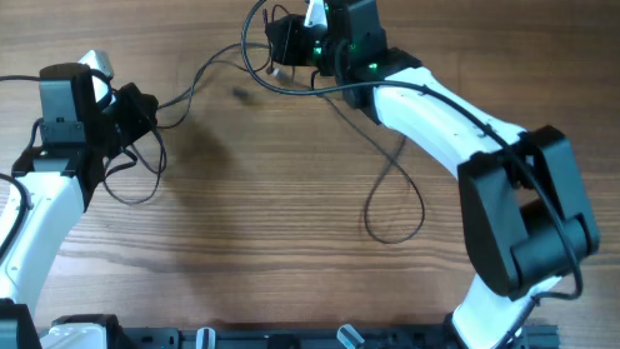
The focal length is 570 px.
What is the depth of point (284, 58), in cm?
77.0
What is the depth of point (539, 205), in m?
0.496
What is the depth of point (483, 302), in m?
0.589
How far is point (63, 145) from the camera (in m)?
0.653
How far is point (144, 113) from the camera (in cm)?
74.5
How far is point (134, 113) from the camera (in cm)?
75.1
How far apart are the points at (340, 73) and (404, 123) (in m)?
0.115
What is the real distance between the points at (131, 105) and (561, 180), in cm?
50.5
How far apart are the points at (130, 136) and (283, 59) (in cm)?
22.9
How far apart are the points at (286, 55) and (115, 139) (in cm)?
25.2
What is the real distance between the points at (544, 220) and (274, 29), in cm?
49.0
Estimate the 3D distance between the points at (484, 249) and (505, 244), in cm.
2.6
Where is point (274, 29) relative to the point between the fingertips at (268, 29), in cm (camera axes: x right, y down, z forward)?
0.9, 0.2, -0.9
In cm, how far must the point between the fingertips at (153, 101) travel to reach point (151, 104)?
1.8
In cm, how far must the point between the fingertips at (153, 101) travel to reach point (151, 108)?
2.6
